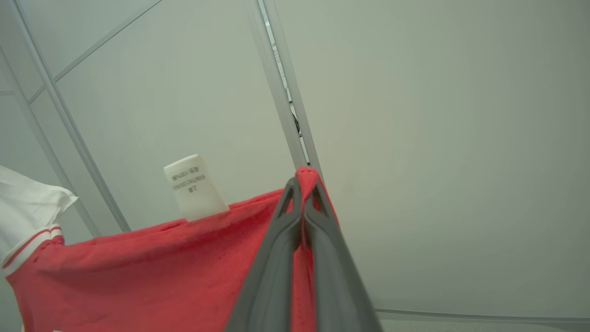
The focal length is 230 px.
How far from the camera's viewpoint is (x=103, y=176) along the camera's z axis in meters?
1.008

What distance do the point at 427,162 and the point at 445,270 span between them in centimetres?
34.2

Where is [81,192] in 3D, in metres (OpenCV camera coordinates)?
(-1.019, 0.124, 1.050)

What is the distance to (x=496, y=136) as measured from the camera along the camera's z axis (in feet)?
1.735

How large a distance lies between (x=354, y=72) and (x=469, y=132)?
317 millimetres

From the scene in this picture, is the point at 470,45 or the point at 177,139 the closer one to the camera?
the point at 470,45

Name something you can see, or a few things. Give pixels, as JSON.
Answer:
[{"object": "white care label", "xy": [194, 186]}]

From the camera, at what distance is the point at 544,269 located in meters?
0.574

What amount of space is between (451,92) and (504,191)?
28.5 cm

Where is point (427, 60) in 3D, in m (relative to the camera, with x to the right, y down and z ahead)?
(0.311, -0.249, 0.527)

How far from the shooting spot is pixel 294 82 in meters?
0.637

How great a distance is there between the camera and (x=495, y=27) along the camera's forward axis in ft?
1.531

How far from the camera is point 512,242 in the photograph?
0.583 metres

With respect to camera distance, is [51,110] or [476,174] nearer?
[476,174]

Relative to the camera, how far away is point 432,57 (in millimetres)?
522

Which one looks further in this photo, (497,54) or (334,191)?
(334,191)

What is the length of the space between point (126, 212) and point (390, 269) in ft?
3.704

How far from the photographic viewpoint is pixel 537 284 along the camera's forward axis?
23.25 inches
